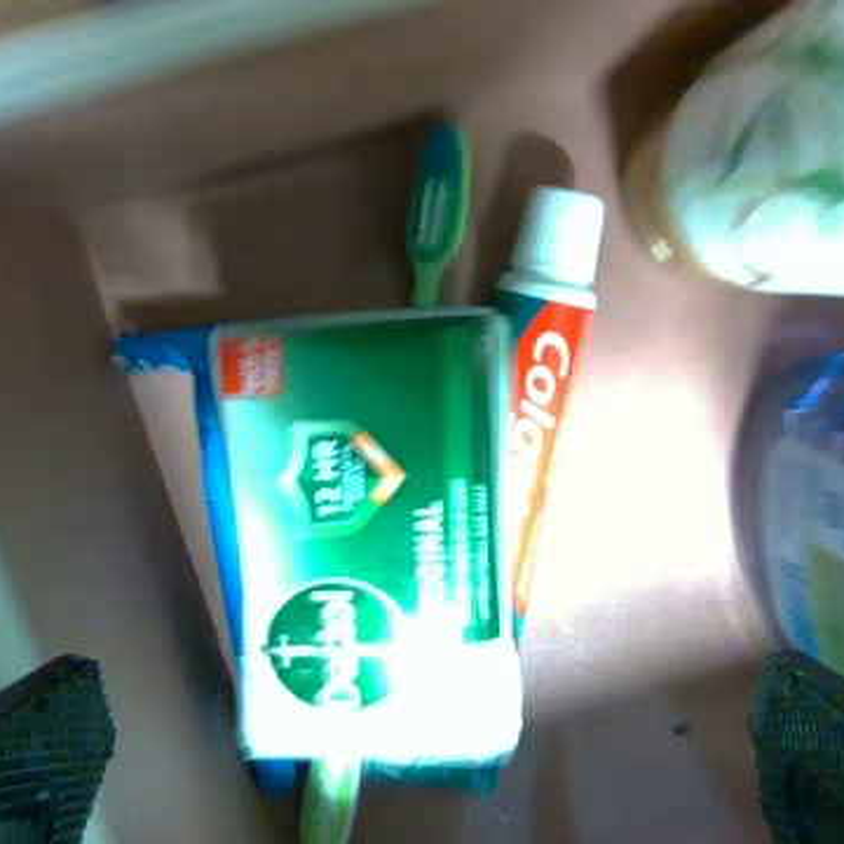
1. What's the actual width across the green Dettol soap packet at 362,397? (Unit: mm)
Best guess: 47 mm.
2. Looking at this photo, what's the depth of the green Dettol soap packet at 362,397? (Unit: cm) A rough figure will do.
13 cm from the camera.
